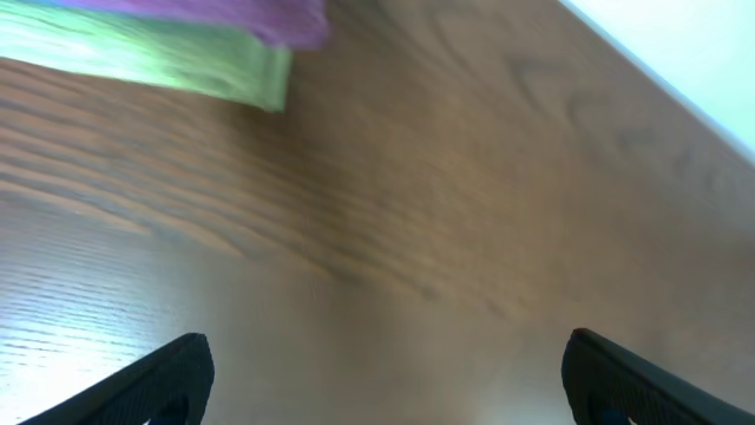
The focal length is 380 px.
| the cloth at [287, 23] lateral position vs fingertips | 60 mm to the left |
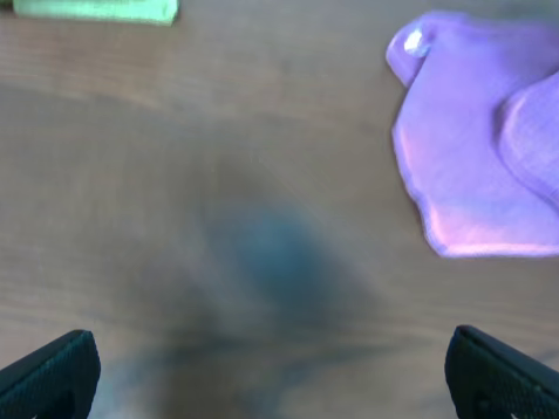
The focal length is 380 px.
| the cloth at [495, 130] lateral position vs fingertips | 224 mm to the right |
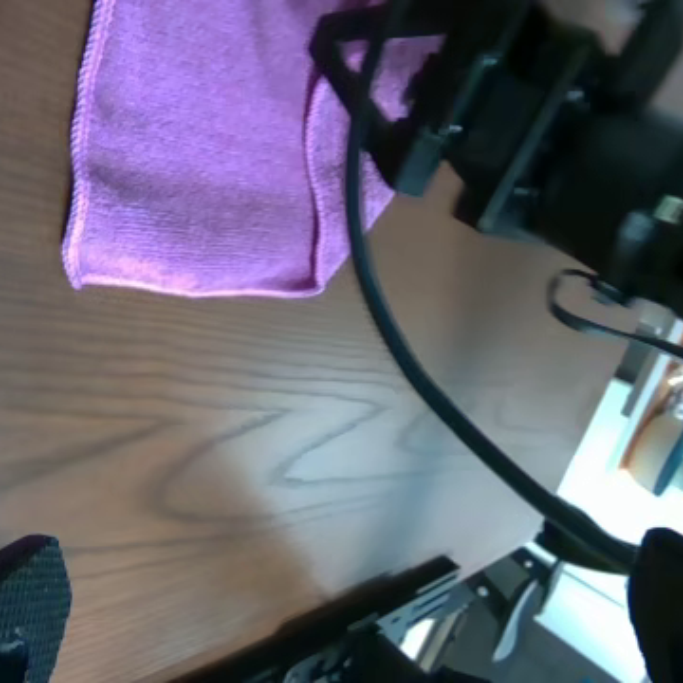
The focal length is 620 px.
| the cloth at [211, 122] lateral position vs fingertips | 52 mm to the left |
